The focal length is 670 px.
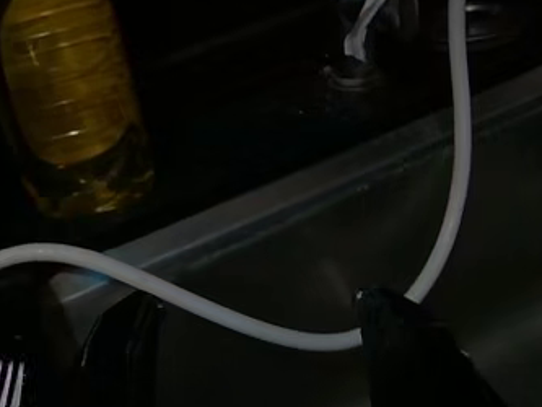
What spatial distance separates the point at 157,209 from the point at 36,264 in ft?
0.273

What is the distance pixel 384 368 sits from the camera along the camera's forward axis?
0.097 meters

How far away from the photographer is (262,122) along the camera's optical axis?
1.541ft

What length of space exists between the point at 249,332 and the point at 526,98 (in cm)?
26.3

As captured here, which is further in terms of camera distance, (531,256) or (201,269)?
(531,256)

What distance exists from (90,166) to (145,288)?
87 mm

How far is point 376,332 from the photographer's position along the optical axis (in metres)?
0.102

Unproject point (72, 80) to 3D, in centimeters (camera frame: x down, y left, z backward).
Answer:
(-7.2, 11.6, -38.0)

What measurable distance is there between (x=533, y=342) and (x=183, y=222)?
0.295 meters

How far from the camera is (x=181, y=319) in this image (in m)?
0.386

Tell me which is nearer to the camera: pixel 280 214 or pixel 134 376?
pixel 134 376

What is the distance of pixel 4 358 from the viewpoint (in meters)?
0.249

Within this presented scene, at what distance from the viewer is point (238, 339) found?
408mm

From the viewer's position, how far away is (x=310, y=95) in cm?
48.7

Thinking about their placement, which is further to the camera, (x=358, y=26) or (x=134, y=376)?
(x=358, y=26)

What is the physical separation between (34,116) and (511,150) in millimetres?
327

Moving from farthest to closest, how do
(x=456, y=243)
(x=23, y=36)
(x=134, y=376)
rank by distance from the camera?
1. (x=456, y=243)
2. (x=23, y=36)
3. (x=134, y=376)

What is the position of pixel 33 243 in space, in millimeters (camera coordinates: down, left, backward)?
(23, 136, -368)

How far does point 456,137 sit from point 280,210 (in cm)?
13.1

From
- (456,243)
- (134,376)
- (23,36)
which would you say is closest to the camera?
(134,376)

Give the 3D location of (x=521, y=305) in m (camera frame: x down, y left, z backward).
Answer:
(0.080, -0.194, -0.538)

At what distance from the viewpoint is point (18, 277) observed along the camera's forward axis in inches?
14.23

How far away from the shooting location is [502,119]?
0.481 metres
